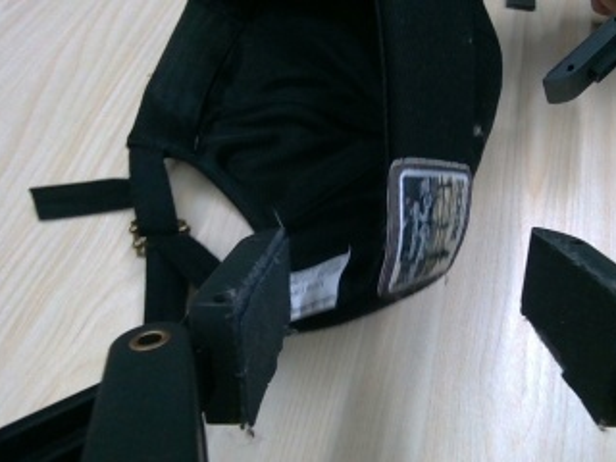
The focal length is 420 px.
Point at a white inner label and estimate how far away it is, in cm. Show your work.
Location: (318, 289)
Endpoints: (312, 266), (328, 308)
Span in the image = √((328 - 312)² + (308 - 266)²) = 45 px
True span ≈ 2.1 cm
Distance = focal length × true span / span in the image = 420 × 2.1 / 45 = 19.6 cm
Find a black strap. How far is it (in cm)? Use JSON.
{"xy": [79, 197], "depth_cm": 21.5}
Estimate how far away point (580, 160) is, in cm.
23.6
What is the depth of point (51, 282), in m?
0.193
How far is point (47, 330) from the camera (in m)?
0.183
